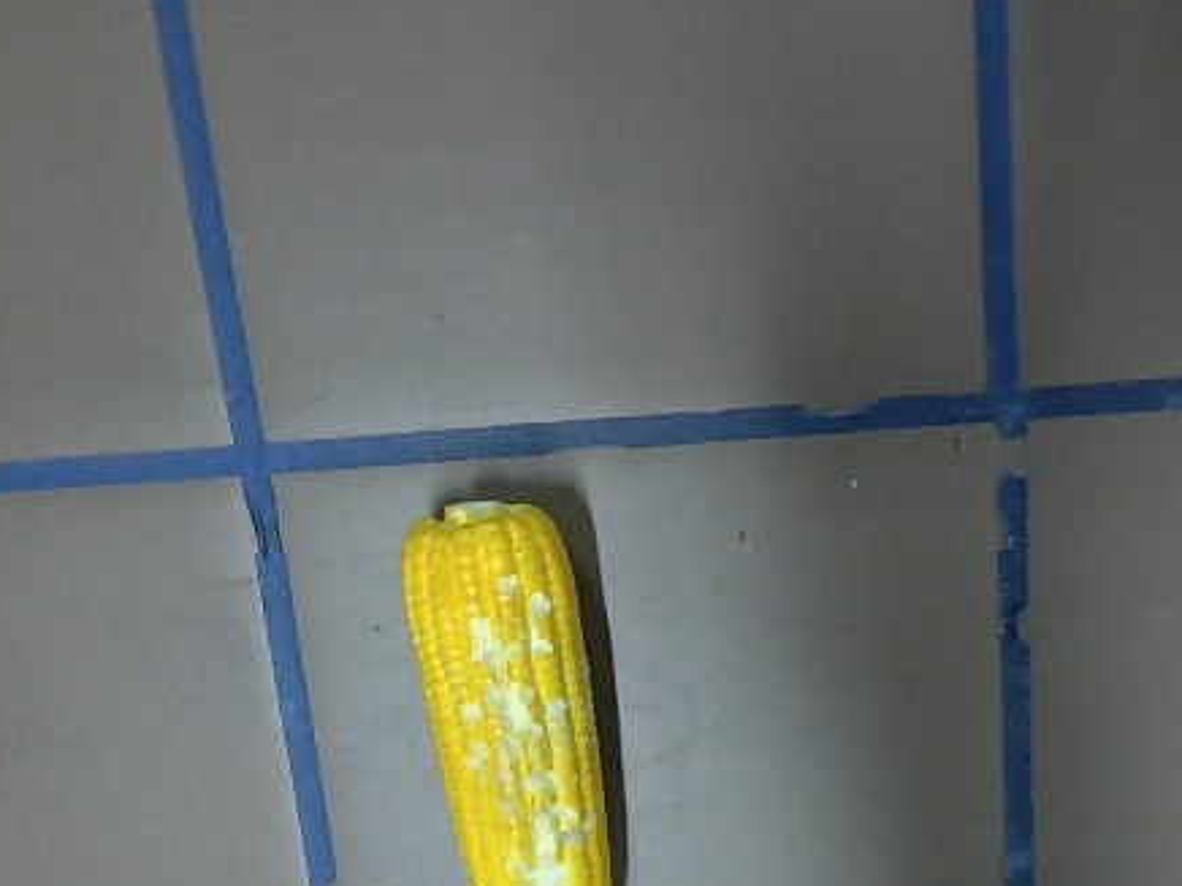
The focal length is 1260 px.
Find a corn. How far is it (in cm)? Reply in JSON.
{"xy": [492, 597], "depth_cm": 35.8}
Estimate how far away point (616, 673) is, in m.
0.415
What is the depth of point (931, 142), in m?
0.371
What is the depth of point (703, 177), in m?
0.374
